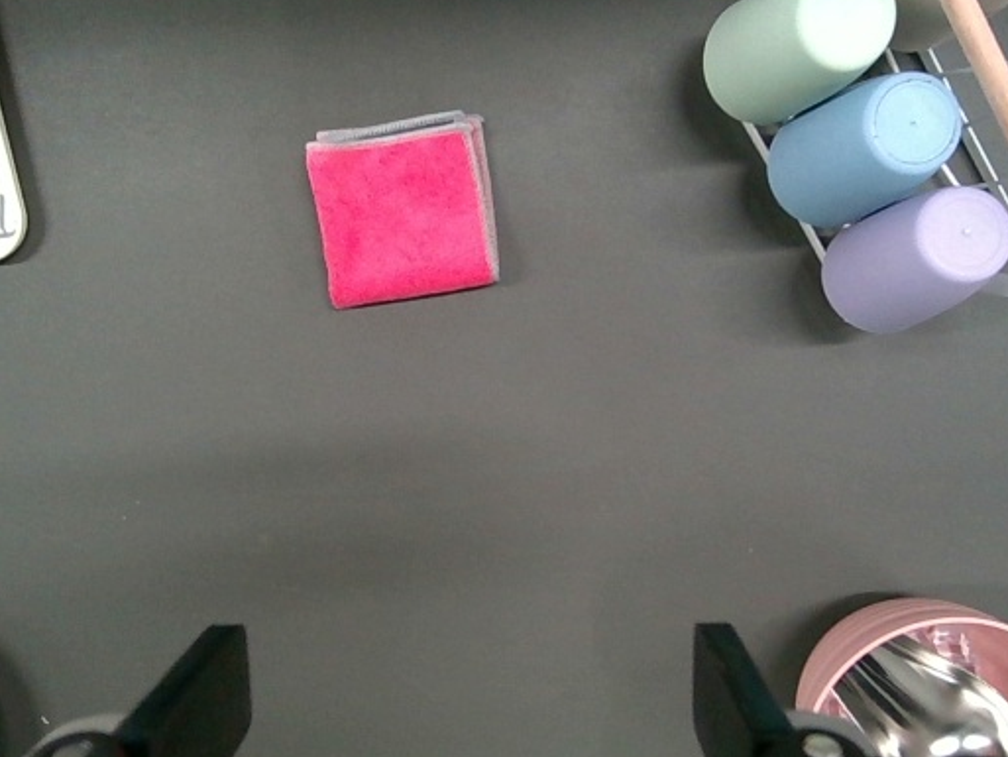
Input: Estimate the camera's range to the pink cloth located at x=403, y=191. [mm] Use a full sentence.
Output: The pink cloth located at x=403, y=191 is at a depth of 533 mm.
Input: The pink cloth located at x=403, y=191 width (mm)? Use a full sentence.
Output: The true width of the pink cloth located at x=403, y=191 is 121 mm.
